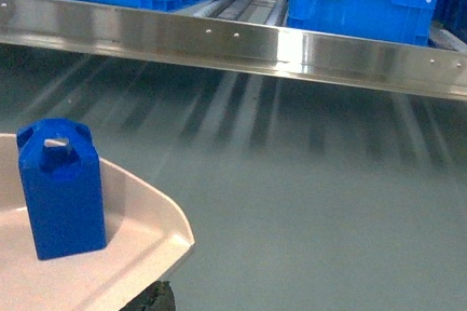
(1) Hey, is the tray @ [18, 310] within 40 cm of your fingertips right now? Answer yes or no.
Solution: yes
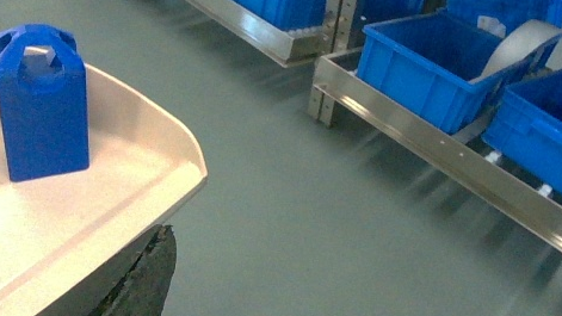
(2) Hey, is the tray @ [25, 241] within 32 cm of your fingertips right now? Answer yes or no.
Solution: yes
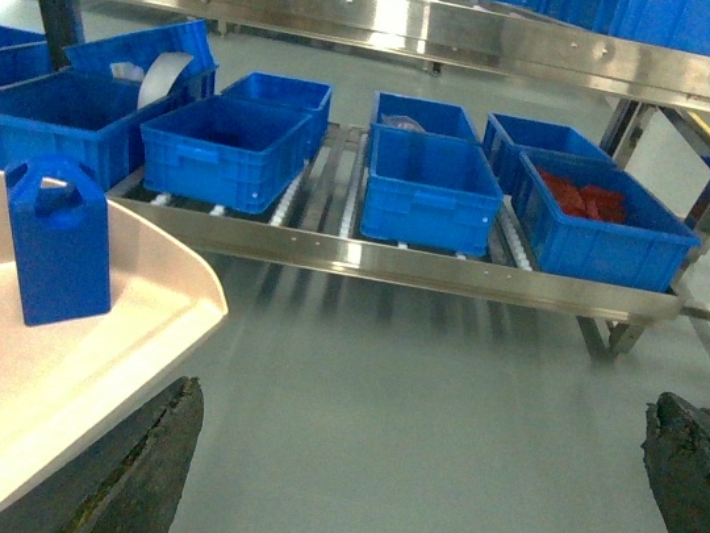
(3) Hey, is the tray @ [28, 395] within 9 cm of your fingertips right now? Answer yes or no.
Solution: no
